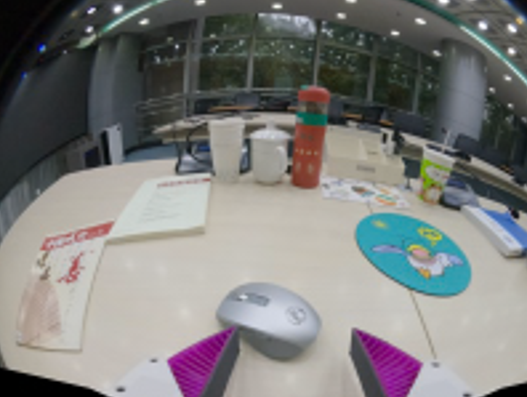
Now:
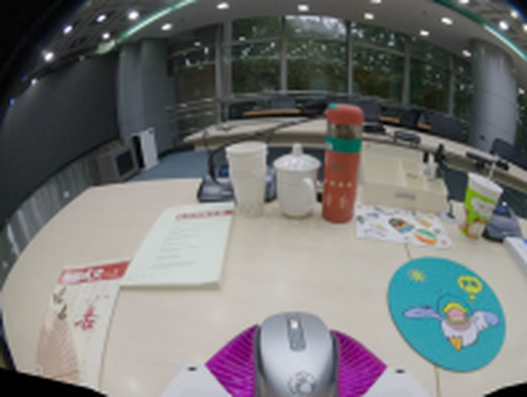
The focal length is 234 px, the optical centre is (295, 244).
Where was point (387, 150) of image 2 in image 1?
[349, 131]
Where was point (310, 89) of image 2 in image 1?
[274, 86]
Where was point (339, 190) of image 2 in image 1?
[307, 158]
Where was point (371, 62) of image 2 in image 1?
[337, 61]
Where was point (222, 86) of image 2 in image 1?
[189, 83]
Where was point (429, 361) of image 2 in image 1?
[402, 284]
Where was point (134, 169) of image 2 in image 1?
[100, 165]
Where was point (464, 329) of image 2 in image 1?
[430, 263]
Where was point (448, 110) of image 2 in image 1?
[412, 108]
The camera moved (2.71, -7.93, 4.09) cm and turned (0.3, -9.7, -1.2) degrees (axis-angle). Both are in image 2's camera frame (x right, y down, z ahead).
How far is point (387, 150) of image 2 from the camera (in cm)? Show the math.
In image 1: (349, 131)
Lens distortion: too large to triangulate
Depth: about 55.6 cm
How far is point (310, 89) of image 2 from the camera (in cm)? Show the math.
In image 1: (274, 86)
Lens distortion: too large to triangulate
Depth: about 414.6 cm
